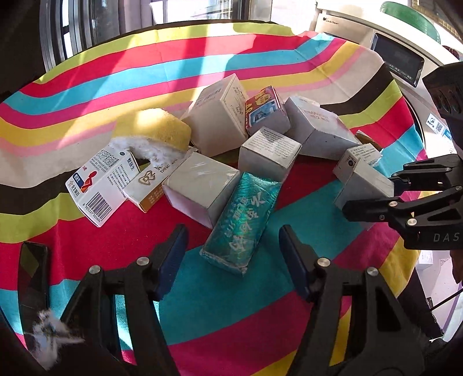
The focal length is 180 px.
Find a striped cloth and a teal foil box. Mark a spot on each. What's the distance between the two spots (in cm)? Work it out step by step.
Striped cloth: at (224, 323), depth ~ 9.5 cm
Teal foil box: at (229, 248), depth ~ 10.5 cm
Gap across the image ~ 5.5 cm
Depth gap = 10.5 - 9.5 = 1.0 cm
Distance = sqrt(gap across the image**2 + depth gap**2) = sqrt(5.5**2 + 1.0**2) = 5.6 cm
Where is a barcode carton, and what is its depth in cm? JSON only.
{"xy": [95, 187], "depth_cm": 11.1}
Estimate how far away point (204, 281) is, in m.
0.114
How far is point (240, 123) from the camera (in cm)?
16.4
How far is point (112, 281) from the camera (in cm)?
6.2
